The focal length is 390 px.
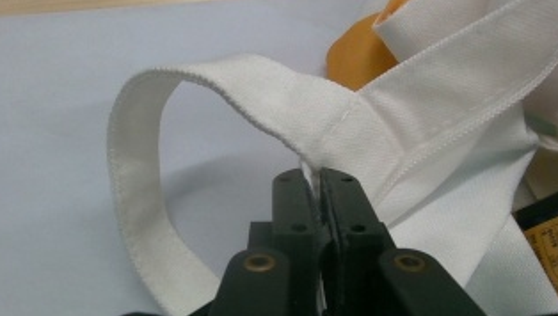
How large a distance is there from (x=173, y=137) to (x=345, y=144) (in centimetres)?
9.3

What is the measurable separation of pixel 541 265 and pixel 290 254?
0.10 metres

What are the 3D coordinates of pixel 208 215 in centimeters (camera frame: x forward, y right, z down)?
(16.1, -3.0, 2.4)

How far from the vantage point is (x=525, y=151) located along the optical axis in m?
0.15

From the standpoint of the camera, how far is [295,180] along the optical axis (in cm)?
10.4

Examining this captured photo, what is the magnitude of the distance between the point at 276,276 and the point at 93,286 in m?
0.10

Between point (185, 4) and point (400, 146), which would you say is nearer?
point (400, 146)

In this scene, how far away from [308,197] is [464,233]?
69 millimetres

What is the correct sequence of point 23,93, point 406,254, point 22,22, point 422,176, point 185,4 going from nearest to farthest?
point 406,254 → point 422,176 → point 23,93 → point 22,22 → point 185,4

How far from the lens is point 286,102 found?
0.355 feet

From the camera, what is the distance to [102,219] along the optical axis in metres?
0.15

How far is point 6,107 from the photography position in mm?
171

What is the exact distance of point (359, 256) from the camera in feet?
0.25

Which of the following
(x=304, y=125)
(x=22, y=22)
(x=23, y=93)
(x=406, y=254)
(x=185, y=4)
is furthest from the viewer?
(x=185, y=4)

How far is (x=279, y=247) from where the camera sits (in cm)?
7.7

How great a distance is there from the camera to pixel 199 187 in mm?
168

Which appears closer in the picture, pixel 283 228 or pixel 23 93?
pixel 283 228

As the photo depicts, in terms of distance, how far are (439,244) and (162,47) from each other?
16.6 centimetres

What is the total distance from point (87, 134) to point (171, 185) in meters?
0.04

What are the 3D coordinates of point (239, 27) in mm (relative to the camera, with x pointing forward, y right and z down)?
(227, -23, -75)

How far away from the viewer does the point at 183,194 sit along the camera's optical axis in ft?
0.54

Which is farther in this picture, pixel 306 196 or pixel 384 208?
pixel 384 208

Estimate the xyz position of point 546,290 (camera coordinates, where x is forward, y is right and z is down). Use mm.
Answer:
(118, 83, 41)
